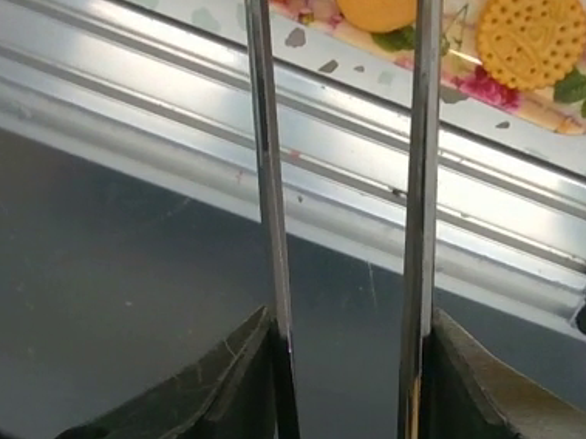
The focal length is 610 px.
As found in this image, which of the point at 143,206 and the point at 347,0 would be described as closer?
the point at 347,0

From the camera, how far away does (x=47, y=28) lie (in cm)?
32.3

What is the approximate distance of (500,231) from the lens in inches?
12.65

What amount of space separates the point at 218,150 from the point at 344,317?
0.123m

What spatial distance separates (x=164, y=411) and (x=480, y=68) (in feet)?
0.797

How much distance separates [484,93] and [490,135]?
0.031 m

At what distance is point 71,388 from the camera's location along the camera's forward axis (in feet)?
1.452

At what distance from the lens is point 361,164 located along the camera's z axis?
32.1 cm

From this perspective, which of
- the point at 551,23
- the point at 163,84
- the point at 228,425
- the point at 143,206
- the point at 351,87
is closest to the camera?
the point at 228,425

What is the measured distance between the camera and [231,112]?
1.058ft

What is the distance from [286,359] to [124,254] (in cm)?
26.6

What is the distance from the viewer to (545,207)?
1.016 ft

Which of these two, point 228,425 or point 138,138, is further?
point 138,138

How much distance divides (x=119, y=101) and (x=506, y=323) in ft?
0.817

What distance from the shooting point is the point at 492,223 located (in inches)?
12.61

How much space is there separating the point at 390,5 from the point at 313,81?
5.6cm

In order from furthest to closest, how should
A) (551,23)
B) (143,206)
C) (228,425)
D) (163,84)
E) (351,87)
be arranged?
(143,206) → (163,84) → (351,87) → (551,23) → (228,425)

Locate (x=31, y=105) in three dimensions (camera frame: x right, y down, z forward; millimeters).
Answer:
(-139, -61, 345)

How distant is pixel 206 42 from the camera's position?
30.9cm

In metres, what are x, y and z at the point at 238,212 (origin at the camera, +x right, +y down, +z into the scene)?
(-0.030, -0.004, 0.349)

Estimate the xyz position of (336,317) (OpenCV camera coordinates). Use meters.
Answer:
(0.027, 0.060, 0.368)

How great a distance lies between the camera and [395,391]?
15.19 inches

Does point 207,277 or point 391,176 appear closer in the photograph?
point 391,176
